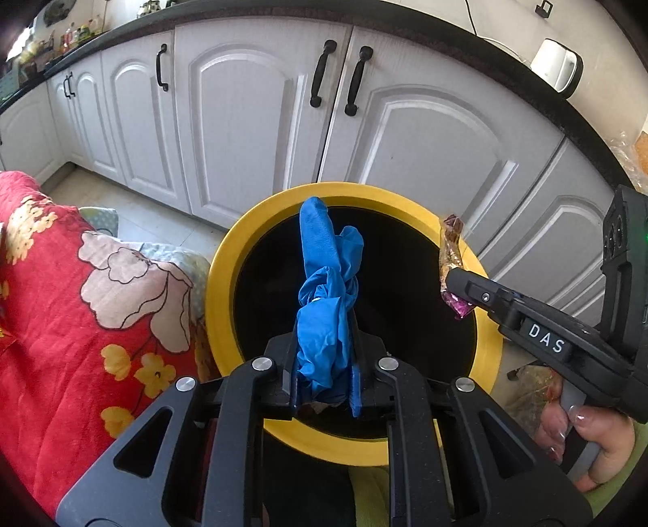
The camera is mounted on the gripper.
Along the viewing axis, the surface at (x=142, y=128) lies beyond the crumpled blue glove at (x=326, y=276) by 417 millimetres.
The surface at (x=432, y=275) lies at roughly 283 millimetres from the camera.
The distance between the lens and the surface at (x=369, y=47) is 275 millimetres.
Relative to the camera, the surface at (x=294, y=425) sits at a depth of 128 millimetres.
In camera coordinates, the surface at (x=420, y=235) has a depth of 280 millimetres.
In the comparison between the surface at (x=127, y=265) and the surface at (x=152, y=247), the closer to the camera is the surface at (x=127, y=265).
